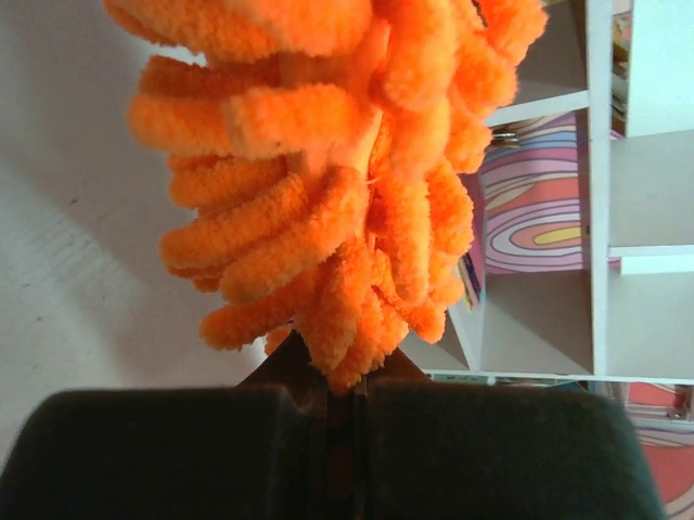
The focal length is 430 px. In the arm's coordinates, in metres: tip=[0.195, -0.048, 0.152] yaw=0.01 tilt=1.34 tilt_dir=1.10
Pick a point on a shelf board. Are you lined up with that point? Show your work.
Shelf board: pixel (652, 181)
Going straight down, the gripper lands at: (84, 315)
Gap right in the picture ≈ 0.271 m
Gap up in the picture ≈ 0.111 m
Picture right, in the arm's axes = (cos(yaw), sin(yaw)) = (cos(0.01), sin(0.01)) = (1.000, 0.010)
Picture up, in the arm's axes = (-sin(yaw), cos(yaw)) = (-0.010, 1.000)
Move = gap right · picture right + gap up · picture up = 0.271 · (1.000, 0.010) + 0.111 · (-0.010, 1.000) = (0.270, 0.114) m
New position = tip + move = (0.195, -0.048) + (0.270, 0.114) = (0.465, 0.066) m
Distance to move = √(0.270² + 0.114²) = 0.293 m
Lined up (within 0.02 m)? 0.293 ≥ 0.02, so no
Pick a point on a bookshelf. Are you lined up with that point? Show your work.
Bookshelf: pixel (599, 322)
Going straight down, the gripper lands at: (84, 315)
Gap right in the picture ≈ 0.308 m
Gap up in the picture ≈ -0.001 m
Picture right, in the arm's axes = (cos(yaw), sin(yaw)) = (cos(0.01), sin(0.01)) = (1.000, 0.010)
Picture up, in the arm's axes = (-sin(yaw), cos(yaw)) = (-0.010, 1.000)
Move = gap right · picture right + gap up · picture up = 0.308 · (1.000, 0.010) + (-0.001) · (-0.010, 1.000) = (0.308, 0.002) m
New position = tip + move = (0.195, -0.048) + (0.308, 0.002) = (0.503, -0.046) m
Distance to move = √(0.308² + 0.002²) = 0.308 m
Lined up (within 0.02 m)? 0.308 ≥ 0.02, so no
